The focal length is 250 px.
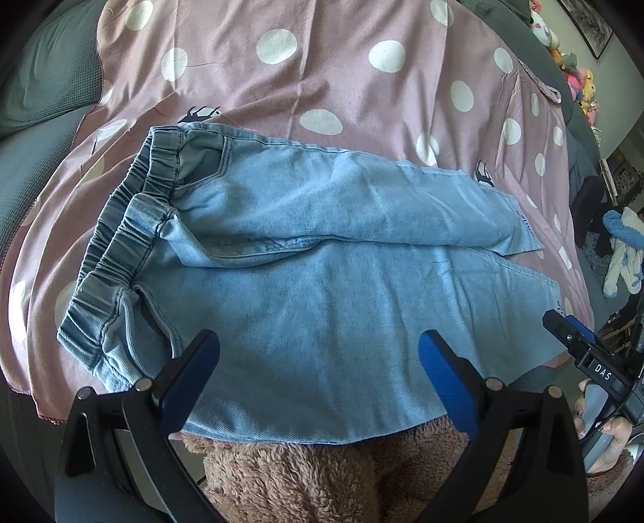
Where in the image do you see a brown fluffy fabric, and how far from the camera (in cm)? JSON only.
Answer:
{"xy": [306, 475], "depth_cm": 10.3}

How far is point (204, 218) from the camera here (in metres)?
0.190

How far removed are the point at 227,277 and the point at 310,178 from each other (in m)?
0.139

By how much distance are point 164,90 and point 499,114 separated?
71.4 centimetres

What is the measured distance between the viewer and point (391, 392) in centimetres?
16.7

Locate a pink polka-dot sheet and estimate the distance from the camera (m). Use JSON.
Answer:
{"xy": [322, 73], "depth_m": 0.335}

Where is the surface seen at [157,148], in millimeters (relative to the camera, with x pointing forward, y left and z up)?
(173, 154, 106)

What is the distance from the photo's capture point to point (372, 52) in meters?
0.305

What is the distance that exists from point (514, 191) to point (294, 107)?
1.785 ft

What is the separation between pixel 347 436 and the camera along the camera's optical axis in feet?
0.431

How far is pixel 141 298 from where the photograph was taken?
13.5 centimetres

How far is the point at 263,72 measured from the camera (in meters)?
0.312

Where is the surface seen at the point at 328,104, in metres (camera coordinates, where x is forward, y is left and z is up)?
(0.352, -0.010, 0.265)

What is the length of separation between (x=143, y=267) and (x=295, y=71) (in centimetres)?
37.7

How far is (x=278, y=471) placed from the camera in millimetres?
105

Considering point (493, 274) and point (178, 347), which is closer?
point (178, 347)

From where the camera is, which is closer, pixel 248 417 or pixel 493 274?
pixel 248 417

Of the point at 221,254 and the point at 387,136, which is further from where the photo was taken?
the point at 387,136

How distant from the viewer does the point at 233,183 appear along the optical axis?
8.69 inches
